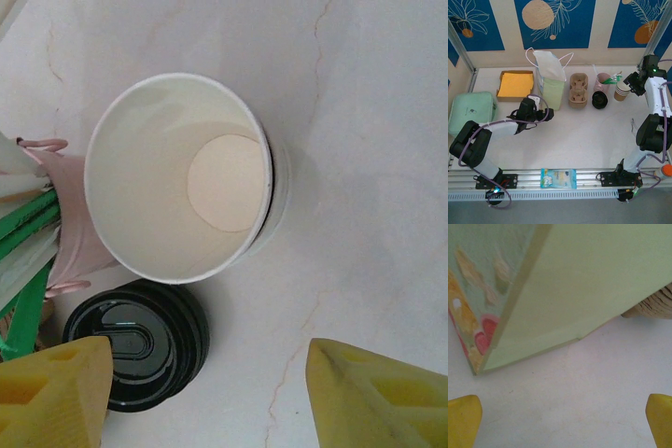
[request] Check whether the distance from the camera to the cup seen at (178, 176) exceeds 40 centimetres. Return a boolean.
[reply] false
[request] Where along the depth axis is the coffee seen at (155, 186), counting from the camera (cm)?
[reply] 21.2
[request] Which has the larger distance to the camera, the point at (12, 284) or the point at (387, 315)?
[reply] point at (387, 315)
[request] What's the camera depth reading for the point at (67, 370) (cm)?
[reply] 7.1
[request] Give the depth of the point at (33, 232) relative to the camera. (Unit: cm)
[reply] 16.6
